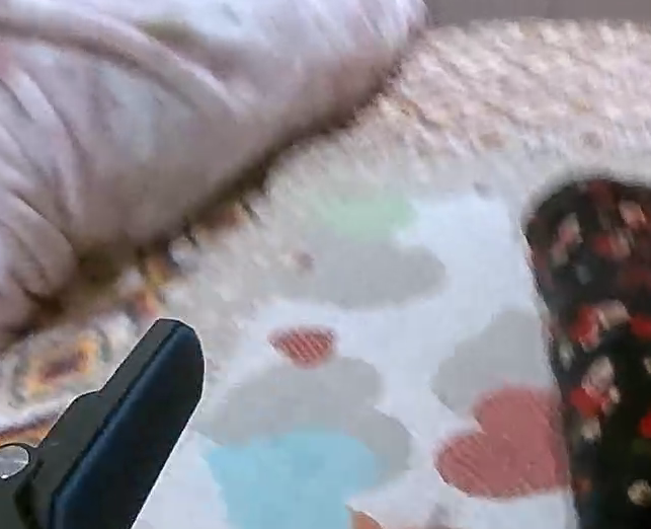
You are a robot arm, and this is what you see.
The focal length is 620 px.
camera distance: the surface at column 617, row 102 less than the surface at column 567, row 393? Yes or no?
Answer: No
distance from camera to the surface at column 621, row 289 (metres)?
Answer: 0.301
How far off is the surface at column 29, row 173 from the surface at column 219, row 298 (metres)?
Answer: 0.179
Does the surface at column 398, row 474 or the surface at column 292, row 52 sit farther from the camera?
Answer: surface at column 292, row 52
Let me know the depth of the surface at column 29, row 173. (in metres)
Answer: 0.442
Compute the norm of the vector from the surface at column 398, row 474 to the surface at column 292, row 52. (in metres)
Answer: 0.520
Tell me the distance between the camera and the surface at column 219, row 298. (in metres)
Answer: 0.500
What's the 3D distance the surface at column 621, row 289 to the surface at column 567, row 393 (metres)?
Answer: 0.067
